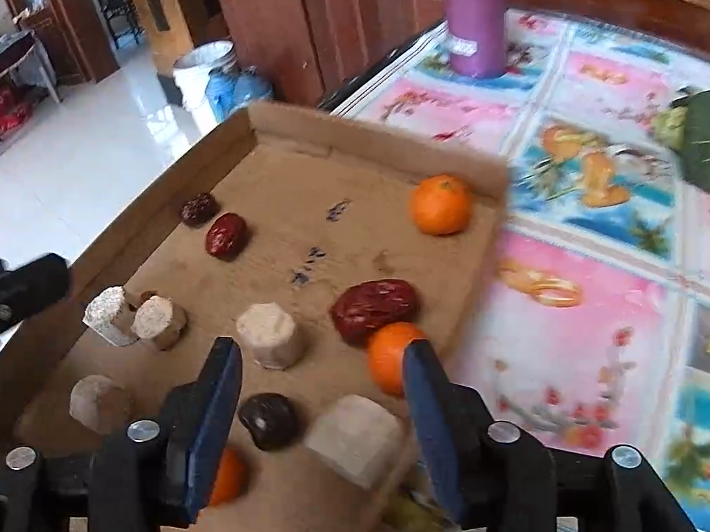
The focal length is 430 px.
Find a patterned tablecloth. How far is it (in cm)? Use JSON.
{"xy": [676, 314], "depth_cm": 17.6}
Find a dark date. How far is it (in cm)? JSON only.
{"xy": [267, 422], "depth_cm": 16.7}
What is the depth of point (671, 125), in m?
0.248
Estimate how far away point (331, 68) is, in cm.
146.4
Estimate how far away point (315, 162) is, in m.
0.307
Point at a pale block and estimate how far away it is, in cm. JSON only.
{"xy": [355, 433], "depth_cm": 14.9}
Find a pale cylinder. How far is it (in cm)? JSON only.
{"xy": [271, 335], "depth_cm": 18.3}
